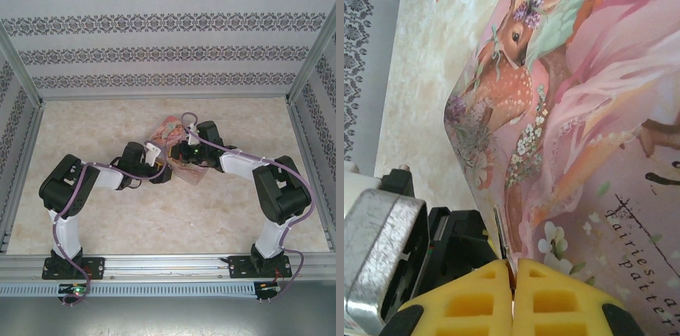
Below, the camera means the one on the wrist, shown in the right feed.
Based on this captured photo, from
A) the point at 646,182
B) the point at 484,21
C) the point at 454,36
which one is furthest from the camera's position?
the point at 454,36

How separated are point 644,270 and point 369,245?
8.1 centimetres

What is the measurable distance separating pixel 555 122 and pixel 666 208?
4.4cm

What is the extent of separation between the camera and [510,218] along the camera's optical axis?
110mm

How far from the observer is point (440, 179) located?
0.346m

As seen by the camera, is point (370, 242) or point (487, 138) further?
point (487, 138)

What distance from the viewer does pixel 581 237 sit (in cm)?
8.5

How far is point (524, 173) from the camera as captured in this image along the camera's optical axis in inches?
4.14

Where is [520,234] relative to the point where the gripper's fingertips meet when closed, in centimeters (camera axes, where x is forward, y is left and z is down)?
(1.2, -0.4, -1.1)

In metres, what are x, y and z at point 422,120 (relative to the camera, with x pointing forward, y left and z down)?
(0.407, 0.133, -0.071)

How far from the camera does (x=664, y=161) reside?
0.070 meters

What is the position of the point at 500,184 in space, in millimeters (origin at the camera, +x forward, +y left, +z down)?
(116, 5, 7)

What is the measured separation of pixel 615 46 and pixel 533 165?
4.6 centimetres

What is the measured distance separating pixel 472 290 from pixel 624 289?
0.134ft

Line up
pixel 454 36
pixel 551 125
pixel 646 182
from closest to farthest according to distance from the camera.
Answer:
pixel 646 182
pixel 551 125
pixel 454 36

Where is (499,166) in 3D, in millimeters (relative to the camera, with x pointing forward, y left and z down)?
(117, 5, 0)

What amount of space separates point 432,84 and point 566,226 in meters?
0.358

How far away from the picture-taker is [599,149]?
0.083 meters

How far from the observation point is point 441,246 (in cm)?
14.9

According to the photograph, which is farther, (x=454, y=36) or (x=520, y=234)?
(x=454, y=36)

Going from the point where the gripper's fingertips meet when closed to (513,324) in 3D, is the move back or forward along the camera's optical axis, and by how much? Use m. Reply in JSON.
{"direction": "back", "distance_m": 0.036}

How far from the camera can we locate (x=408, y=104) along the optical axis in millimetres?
463

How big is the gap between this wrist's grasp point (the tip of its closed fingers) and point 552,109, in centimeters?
5.9

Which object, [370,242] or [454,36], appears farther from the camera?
[454,36]

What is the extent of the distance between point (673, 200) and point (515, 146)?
0.060 metres

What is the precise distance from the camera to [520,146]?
108 millimetres

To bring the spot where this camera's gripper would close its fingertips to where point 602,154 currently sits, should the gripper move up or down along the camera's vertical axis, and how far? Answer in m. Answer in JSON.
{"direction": "up", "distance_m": 0.040}
